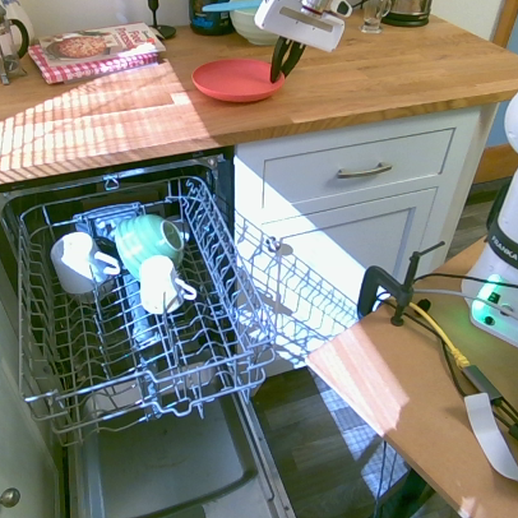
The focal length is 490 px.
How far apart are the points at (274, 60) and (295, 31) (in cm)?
7.5
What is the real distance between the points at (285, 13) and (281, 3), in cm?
2.4
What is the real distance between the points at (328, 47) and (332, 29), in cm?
3.7
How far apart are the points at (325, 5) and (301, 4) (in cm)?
4.7
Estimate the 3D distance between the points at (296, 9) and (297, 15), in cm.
1.5
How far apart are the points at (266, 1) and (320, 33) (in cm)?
14.2
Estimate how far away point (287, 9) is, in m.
0.972
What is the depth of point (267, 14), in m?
0.959
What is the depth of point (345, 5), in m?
0.996
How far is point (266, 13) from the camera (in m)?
0.957
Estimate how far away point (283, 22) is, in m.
0.982
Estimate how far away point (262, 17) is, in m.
0.963
